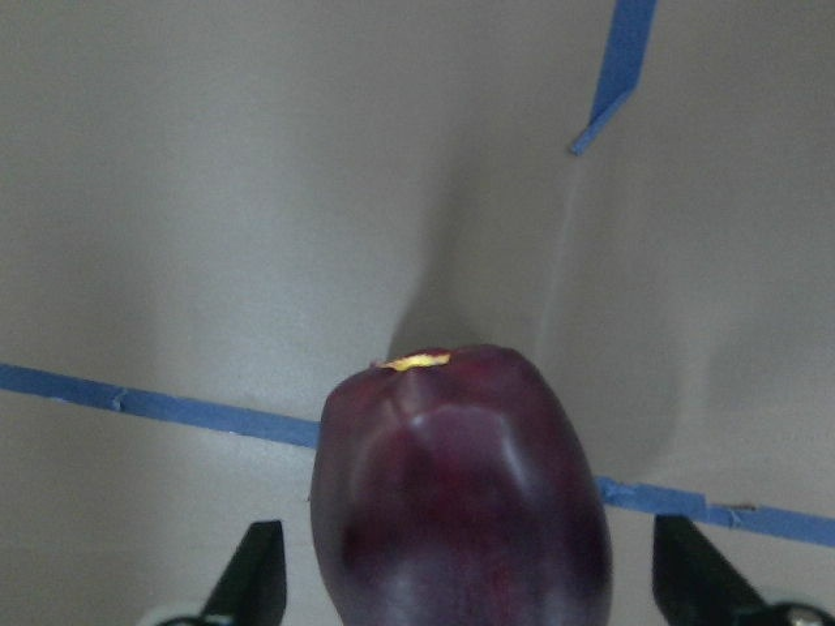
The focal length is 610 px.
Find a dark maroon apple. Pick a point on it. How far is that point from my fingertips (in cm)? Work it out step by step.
Where the fingertips would meet: at (464, 531), depth ≈ 16.0 cm
Dark maroon apple: at (457, 509), depth ≈ 12.4 cm
Ahead = object depth - fingertip depth = 12.4 - 16.0 = -3.6 cm
Right of the fingertips ≈ -0.4 cm
Down from the fingertips ≈ -1.8 cm
Straight-line distance = √(ahead² + right² + down²) = √((-3.6)² + (-0.4)² + (-1.8)²) = 4.0 cm
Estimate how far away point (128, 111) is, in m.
0.17
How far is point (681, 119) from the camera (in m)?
0.16
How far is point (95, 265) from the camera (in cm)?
19.1
